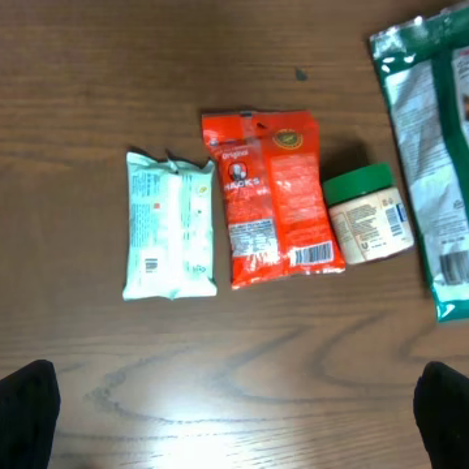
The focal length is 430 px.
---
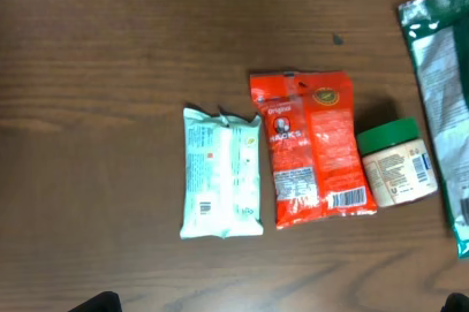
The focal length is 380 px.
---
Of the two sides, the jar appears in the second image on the right.
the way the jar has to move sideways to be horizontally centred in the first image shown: left.
